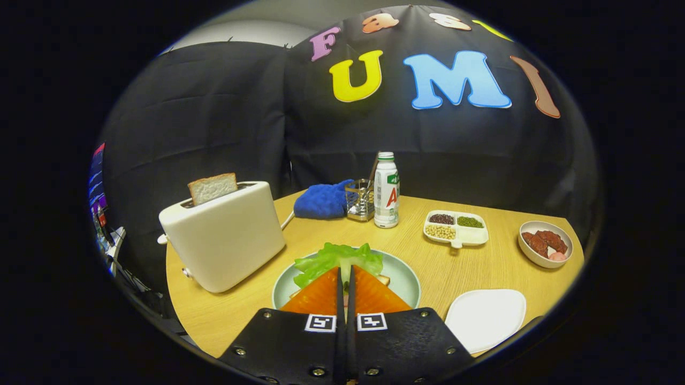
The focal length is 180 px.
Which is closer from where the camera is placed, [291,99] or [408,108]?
[408,108]

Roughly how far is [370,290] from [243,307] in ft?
0.793

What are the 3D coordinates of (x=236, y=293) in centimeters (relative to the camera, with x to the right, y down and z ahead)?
(-19.6, 19.1, 22.0)

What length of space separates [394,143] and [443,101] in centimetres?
26.9

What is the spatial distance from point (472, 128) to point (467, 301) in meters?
0.542

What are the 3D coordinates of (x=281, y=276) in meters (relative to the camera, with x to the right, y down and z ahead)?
(-0.104, 0.140, 0.238)

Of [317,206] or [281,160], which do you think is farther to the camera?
[281,160]

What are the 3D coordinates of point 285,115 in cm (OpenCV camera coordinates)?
(-41.8, -65.1, 100.0)

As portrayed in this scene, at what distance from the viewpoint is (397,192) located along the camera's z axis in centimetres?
41.9

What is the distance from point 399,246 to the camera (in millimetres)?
355

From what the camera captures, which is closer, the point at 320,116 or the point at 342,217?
the point at 342,217

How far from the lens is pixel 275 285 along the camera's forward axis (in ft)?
0.705

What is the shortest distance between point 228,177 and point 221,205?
116 mm

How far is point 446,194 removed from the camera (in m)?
0.556

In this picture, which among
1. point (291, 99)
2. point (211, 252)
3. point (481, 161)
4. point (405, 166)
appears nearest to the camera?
point (211, 252)

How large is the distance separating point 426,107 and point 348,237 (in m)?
0.547

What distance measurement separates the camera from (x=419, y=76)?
1.446 ft

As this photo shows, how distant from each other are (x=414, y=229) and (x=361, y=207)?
163 millimetres

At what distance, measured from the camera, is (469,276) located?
220 millimetres

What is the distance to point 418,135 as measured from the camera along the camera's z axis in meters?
0.545

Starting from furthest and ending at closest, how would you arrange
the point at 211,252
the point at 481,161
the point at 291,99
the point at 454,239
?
the point at 291,99 > the point at 481,161 > the point at 454,239 > the point at 211,252

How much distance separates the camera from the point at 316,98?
2.600ft

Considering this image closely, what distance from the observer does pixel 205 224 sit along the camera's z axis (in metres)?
0.188
